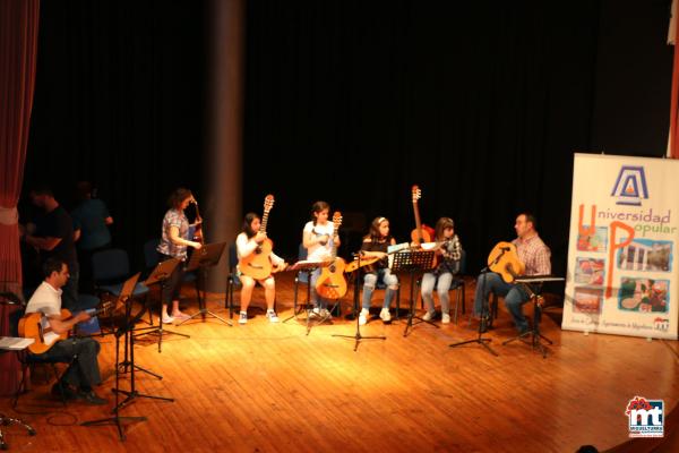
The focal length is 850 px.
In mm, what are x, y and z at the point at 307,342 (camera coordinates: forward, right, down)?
(8227, -311, 1118)

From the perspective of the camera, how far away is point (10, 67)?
21.1ft

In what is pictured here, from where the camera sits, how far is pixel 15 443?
18.8ft

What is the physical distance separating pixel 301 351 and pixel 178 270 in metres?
1.67

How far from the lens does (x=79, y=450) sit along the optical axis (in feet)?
18.5

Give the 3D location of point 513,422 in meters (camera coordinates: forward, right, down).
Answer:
(6.36, 1.29, 1.46)

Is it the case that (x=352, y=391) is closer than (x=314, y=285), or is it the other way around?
(x=352, y=391)

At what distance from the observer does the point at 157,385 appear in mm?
6918

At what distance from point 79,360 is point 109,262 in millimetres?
1995

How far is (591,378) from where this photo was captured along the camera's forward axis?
7.42 meters

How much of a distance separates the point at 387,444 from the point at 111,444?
187cm

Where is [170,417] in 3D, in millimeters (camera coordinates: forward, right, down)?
(6254, -1239, 1397)

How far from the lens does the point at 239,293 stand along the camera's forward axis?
10117 millimetres

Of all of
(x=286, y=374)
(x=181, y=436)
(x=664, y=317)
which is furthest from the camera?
(x=664, y=317)

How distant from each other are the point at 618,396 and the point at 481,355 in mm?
1375

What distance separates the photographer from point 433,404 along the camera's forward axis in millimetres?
6656

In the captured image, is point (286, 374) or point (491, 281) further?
point (491, 281)

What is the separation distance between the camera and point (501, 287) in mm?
8641

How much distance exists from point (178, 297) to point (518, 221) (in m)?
3.58

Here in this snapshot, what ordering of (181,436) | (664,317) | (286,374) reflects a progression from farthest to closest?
1. (664,317)
2. (286,374)
3. (181,436)

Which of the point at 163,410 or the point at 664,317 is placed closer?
the point at 163,410

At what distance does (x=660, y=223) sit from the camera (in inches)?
335

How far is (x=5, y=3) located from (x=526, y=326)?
5.56 metres
